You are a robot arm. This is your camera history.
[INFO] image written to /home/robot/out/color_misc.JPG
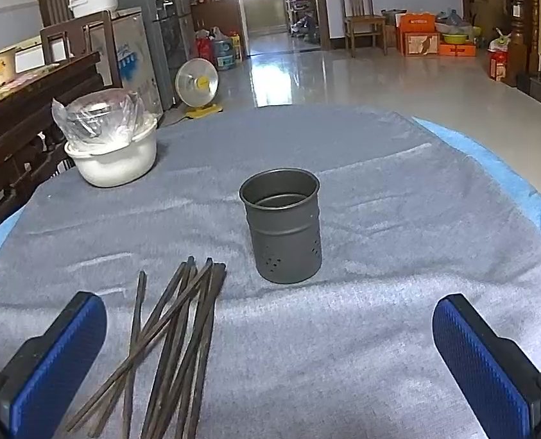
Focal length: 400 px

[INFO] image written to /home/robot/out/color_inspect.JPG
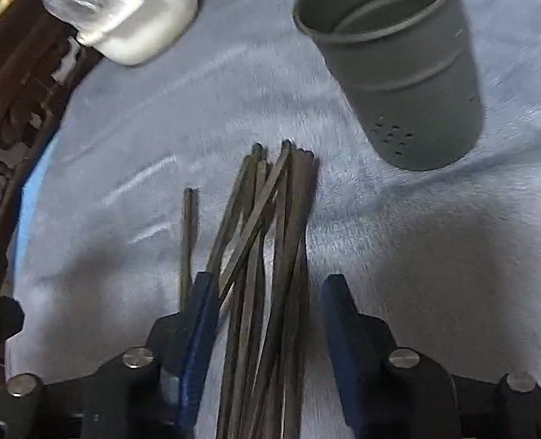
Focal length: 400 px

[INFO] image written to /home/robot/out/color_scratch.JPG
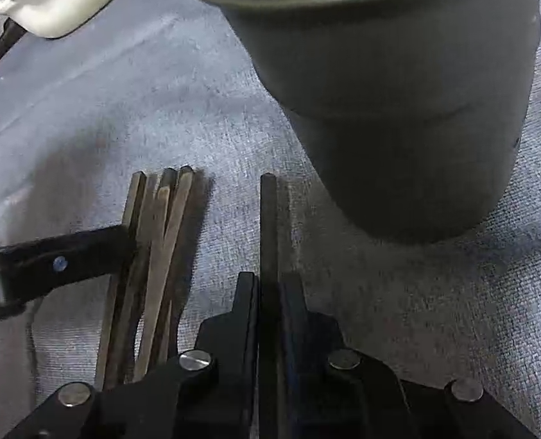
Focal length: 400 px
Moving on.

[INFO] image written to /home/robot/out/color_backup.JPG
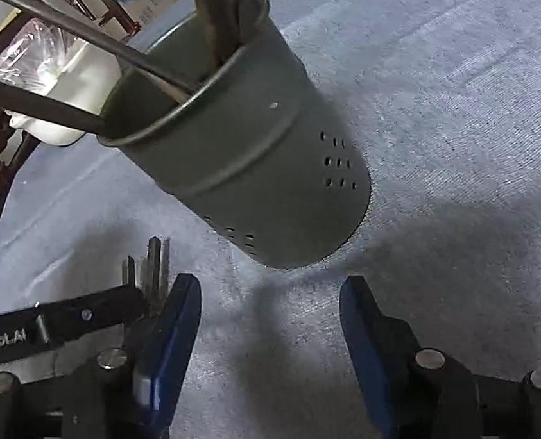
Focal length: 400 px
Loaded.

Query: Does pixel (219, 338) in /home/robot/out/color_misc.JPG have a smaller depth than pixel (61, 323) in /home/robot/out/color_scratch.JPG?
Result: no
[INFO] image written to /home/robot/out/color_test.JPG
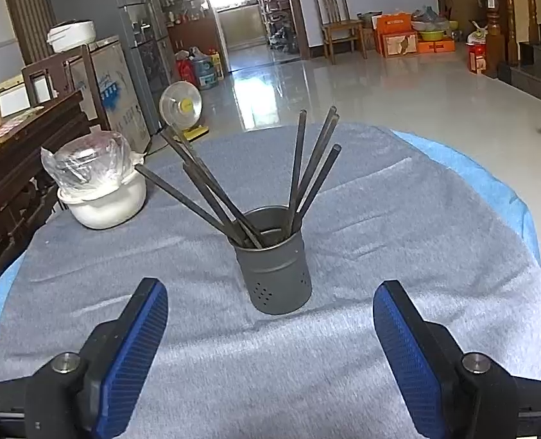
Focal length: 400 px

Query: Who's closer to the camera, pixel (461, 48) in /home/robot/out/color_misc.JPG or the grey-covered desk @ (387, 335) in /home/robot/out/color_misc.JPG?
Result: the grey-covered desk @ (387, 335) in /home/robot/out/color_misc.JPG
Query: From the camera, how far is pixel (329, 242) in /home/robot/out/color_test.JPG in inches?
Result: around 20.8 inches
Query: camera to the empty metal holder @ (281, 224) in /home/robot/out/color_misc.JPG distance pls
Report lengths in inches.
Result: around 14.7 inches
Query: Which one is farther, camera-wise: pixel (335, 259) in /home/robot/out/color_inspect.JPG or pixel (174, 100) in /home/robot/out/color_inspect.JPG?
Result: pixel (174, 100) in /home/robot/out/color_inspect.JPG
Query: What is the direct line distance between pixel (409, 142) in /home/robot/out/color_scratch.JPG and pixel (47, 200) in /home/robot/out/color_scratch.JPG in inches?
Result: around 8.7 inches
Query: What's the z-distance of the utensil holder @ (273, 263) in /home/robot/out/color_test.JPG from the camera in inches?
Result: around 15.6 inches
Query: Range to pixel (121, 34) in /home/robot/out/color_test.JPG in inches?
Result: around 101.1 inches
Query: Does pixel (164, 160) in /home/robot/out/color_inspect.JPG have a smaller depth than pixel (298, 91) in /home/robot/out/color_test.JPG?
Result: yes
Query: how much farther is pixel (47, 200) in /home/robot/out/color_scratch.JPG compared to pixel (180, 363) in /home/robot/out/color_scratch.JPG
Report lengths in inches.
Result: around 5.6 inches
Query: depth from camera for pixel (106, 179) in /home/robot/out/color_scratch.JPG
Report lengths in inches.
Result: around 8.0 inches
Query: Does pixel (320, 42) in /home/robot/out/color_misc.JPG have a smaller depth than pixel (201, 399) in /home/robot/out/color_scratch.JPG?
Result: no
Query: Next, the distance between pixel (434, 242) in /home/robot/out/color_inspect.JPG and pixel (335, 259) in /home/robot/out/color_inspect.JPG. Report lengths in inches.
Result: around 2.1 inches
